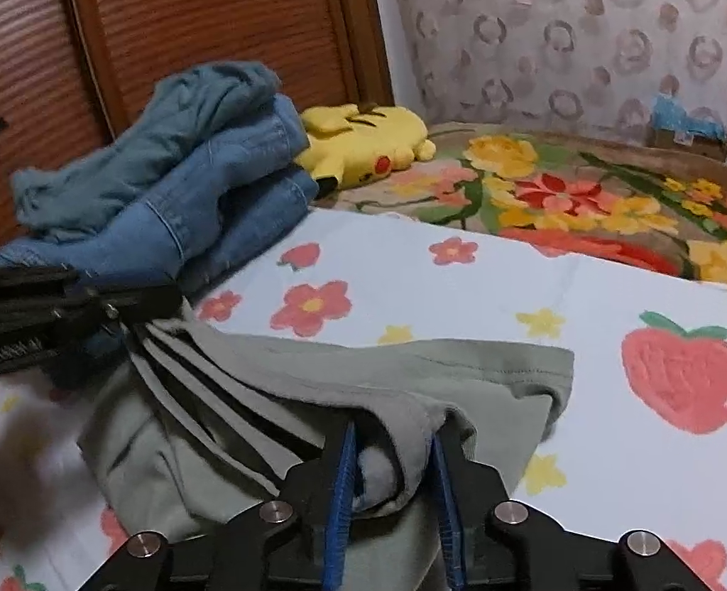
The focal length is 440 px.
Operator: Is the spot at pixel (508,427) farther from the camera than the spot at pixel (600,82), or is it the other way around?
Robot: the spot at pixel (600,82)
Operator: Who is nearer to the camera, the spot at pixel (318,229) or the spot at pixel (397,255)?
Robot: the spot at pixel (397,255)
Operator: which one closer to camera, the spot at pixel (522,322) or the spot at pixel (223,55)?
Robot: the spot at pixel (522,322)
